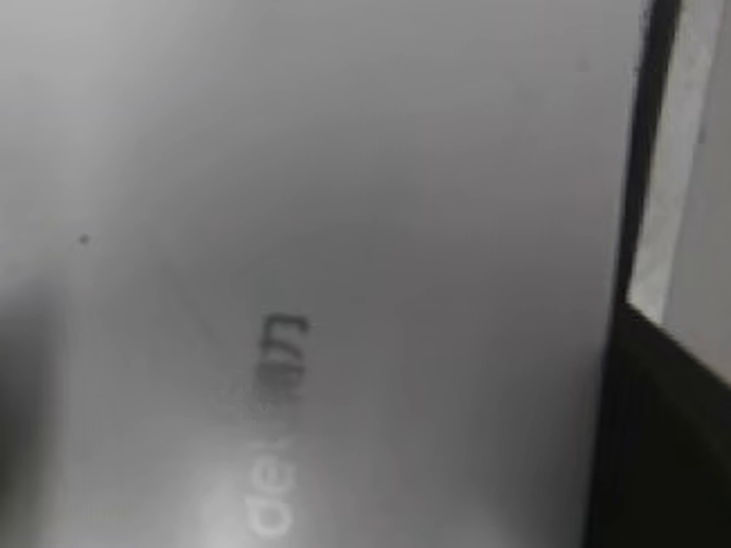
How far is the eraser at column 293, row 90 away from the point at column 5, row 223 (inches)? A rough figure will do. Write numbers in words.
one inch
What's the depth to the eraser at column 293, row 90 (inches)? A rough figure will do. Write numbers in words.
four inches
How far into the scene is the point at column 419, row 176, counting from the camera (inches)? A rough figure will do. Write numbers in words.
four inches
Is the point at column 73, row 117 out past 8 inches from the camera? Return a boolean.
false
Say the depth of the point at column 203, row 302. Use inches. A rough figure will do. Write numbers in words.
four inches
